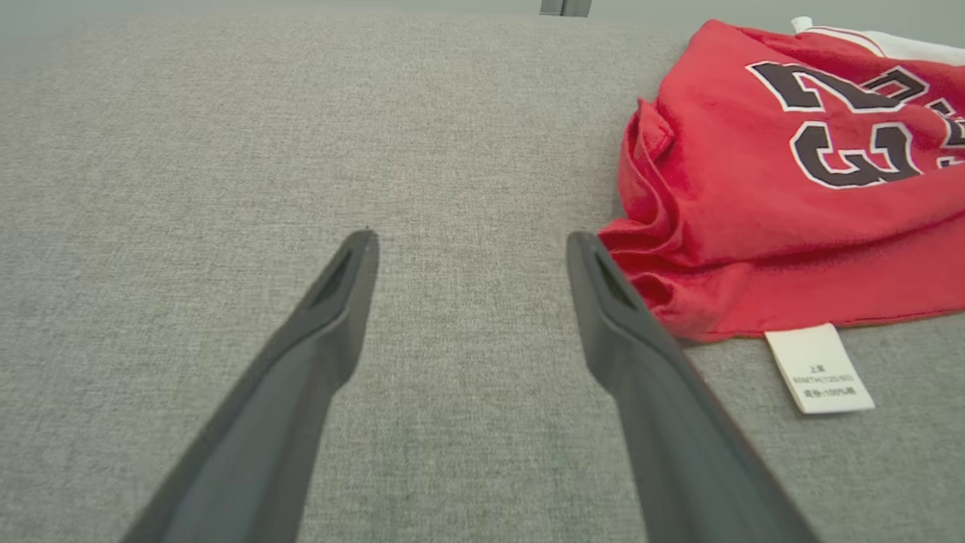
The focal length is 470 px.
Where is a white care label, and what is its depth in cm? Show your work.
Location: (828, 388)
Edges: (798, 329), (839, 411)
Apparent size = √((839 - 798)² + (411 - 329)²) = 92 px
Actual size ≈ 3.0 cm
Distance from the camera = focal length × actual size / apparent size = 470 × 3.0 / 92 = 15.3 cm
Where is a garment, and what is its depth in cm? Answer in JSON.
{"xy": [926, 209], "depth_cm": 19.5}
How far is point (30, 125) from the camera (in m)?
0.244
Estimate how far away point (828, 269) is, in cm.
18.7
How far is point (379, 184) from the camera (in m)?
0.219
